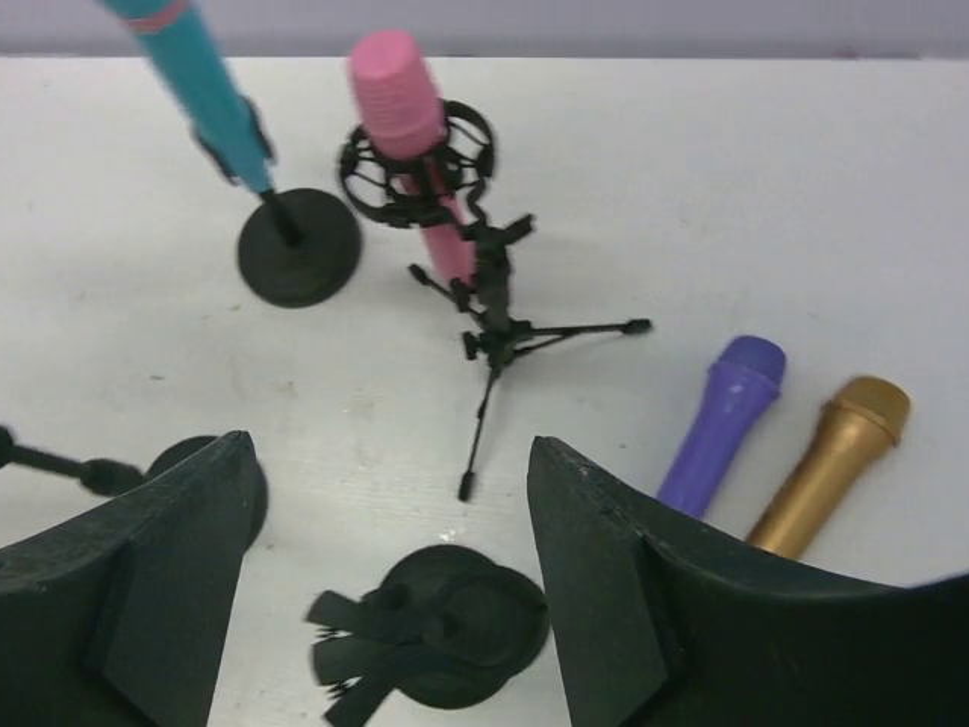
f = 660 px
Sideways bump of the gold microphone seen at x=863, y=415 with the gripper: trailing edge is left or right, camera view? Left.
To slide the pink microphone seen at x=395, y=91 horizontally in the image until it touches the gold microphone seen at x=863, y=415, which way does the pink microphone seen at x=395, y=91 move, right or left? Right.
Because of the purple microphone seen at x=744, y=382, which side of the frame is the risky lane, left or right? Right.
If y grows downward from the top of the photo, does the pink microphone seen at x=395, y=91 have a smaller y than the gold microphone seen at x=863, y=415? Yes.
After rotating the picture half a turn, is the purple microphone seen at x=744, y=382 on the left or right of the pink microphone seen at x=395, y=91? Left.
